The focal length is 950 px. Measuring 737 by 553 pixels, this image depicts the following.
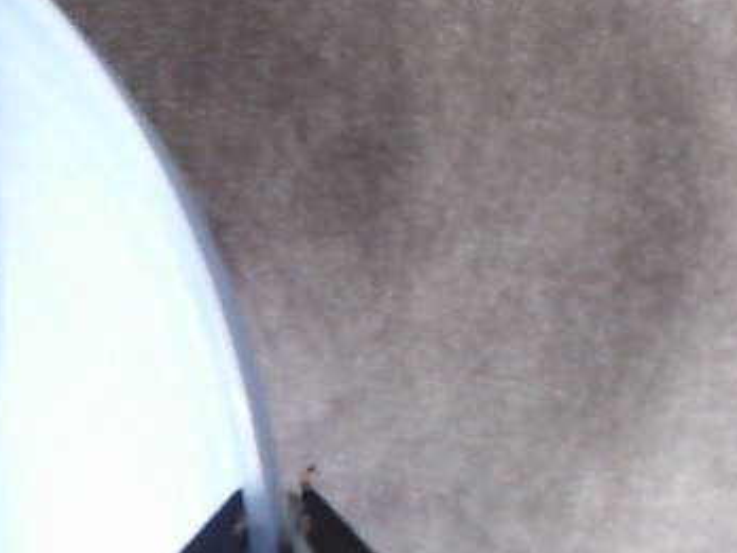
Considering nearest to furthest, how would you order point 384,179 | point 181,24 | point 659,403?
point 659,403, point 384,179, point 181,24

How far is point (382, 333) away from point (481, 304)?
24 mm

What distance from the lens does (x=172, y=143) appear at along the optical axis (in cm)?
24.5

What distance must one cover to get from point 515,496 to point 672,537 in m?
0.032

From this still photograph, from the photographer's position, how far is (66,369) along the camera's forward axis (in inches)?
6.33

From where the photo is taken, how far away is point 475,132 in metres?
0.212

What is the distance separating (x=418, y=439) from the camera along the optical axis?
0.713ft

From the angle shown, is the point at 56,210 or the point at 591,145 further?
the point at 591,145

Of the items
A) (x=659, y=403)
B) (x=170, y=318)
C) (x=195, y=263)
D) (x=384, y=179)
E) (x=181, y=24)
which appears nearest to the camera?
(x=195, y=263)

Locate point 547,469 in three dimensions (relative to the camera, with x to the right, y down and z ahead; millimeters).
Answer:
(38, 41, 206)

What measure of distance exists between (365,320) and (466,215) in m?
0.034

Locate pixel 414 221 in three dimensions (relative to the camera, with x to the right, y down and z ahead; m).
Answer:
(0.010, -0.012, 0.218)

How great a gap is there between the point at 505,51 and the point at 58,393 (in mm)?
117

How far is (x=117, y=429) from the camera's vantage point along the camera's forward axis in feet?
0.513

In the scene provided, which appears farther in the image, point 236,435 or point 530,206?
point 530,206

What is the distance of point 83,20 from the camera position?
0.257m

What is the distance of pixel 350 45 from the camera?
225 millimetres

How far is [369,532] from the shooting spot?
222 mm

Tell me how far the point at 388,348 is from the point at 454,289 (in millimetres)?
21

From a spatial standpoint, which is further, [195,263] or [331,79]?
[331,79]

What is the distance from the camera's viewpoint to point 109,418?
15.7 cm

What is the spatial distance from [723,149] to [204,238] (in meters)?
0.119

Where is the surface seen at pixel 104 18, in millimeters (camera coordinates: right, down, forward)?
(-71, -69, 254)
